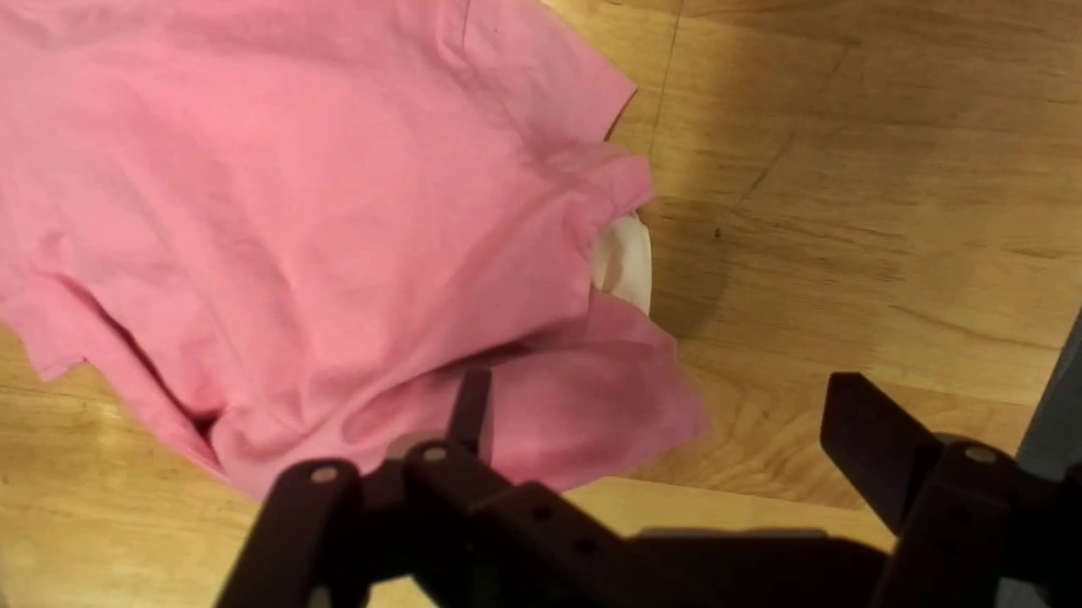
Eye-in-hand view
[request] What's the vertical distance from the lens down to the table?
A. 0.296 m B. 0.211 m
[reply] A. 0.296 m
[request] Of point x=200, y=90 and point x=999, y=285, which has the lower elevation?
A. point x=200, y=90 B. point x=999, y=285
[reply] B. point x=999, y=285
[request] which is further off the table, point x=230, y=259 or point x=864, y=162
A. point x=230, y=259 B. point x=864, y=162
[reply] A. point x=230, y=259
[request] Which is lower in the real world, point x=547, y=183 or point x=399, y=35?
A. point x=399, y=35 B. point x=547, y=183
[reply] A. point x=399, y=35
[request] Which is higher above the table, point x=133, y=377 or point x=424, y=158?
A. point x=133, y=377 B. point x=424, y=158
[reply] B. point x=424, y=158
